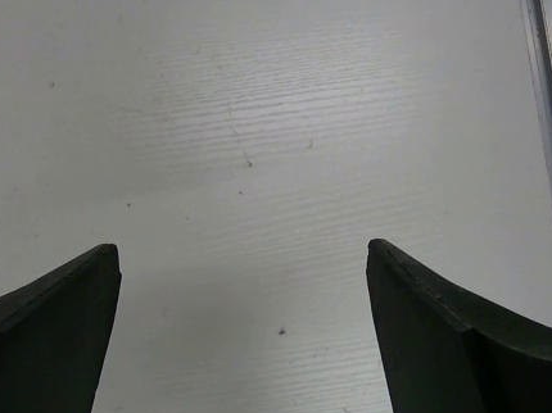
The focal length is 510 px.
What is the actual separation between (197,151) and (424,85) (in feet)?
0.463

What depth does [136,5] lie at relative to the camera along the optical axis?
0.950ft

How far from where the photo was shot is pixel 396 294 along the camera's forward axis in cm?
11.9

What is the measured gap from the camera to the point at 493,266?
31.1cm

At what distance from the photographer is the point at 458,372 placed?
8.3 cm

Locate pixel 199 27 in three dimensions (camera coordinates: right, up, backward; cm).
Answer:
(-4.5, 10.5, -29.3)

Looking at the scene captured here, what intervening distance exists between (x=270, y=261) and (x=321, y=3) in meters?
0.156

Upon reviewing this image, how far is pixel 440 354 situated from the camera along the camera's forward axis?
90 mm

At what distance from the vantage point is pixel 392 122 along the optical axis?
0.303 metres

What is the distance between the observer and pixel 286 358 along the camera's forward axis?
304 mm

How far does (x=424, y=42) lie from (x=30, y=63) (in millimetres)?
233

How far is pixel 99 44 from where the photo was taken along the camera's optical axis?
28.9 centimetres

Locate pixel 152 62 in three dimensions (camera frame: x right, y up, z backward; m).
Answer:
(-0.072, 0.084, -0.292)

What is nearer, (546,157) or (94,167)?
(94,167)

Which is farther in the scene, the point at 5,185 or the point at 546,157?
the point at 546,157

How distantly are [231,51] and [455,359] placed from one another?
247 millimetres

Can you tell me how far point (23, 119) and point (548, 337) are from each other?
11.41 inches

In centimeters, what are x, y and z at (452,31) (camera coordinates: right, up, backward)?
(10.6, 10.6, -30.4)

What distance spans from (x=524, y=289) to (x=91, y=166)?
0.883 ft

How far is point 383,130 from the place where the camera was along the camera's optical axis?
0.994ft
